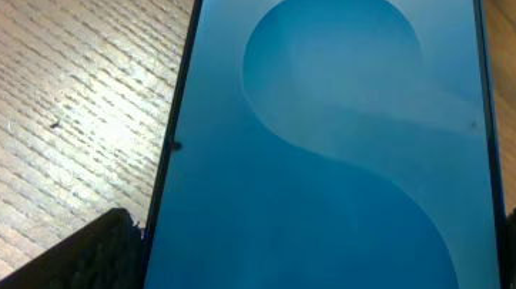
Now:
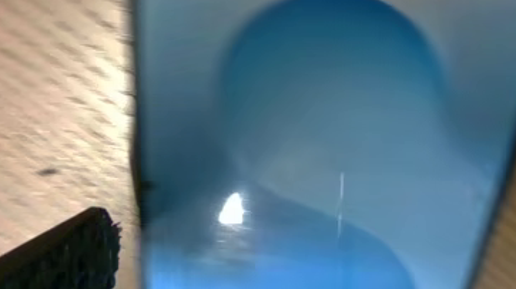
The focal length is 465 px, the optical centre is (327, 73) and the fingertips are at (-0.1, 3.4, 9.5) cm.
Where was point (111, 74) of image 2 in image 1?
[112, 58]
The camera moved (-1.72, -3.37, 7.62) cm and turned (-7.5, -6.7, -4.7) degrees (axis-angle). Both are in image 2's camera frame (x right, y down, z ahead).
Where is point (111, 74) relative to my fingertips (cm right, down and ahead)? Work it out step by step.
In image 1: (112, 58)
Lens distortion: small
Without the rotation = (112, 58) rotated by (7.5, 6.7, 4.7) degrees = (177, -16)
Disparity in y = -16 - 74 = -90 px
Pixels from centre = -16 - 73 = -89 px
Depth = (focal length × move down - pixels from centre × move ahead) / disparity = (465 × (-3.37) - (-89) × 7.62) / (-90) = (-1567.05 - (-678.18)) / (-90) = -888.87 / (-90) = 9.9 cm
Right of the camera = (x - centre x) × depth / focal length = (111 - 327) × 9.9 / 465 = -4.6 cm
Down from the camera = (y - centre y) × depth / focal length = (74 - 73) × 9.9 / 465 = 0.0 cm
From the fingertips = (right, down, depth) - fingertips = (-4.6, 0.0, 9.9) - (-0.1, 3.4, 9.5) = (-4.5, -3.4, 0.4) cm
Would closing now pinch that exact spot? no
